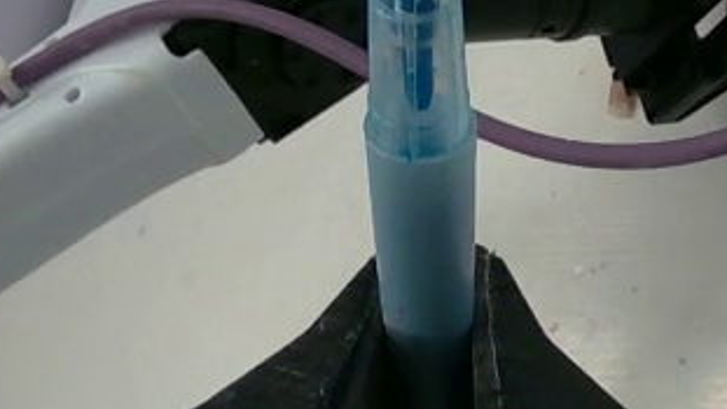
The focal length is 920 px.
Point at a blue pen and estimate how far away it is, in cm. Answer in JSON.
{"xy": [421, 134], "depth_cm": 9.4}
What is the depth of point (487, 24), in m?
0.348
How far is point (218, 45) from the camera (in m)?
0.292
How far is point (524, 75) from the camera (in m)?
0.558
